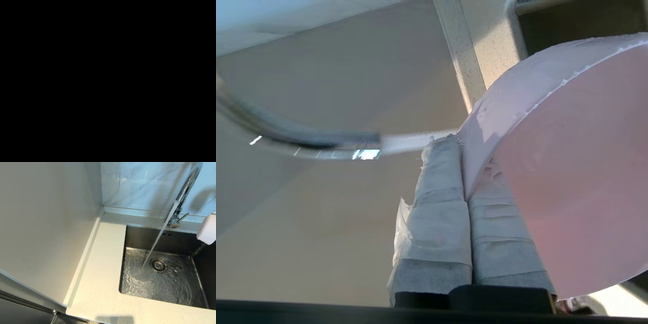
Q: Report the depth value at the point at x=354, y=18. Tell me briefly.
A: 562 millimeters.
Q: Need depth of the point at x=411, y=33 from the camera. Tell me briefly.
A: Approximately 586 millimeters.
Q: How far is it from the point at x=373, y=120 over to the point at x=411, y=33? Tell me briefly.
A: My estimate is 192 millimeters.
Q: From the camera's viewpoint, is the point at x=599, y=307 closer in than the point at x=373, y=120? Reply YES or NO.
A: YES
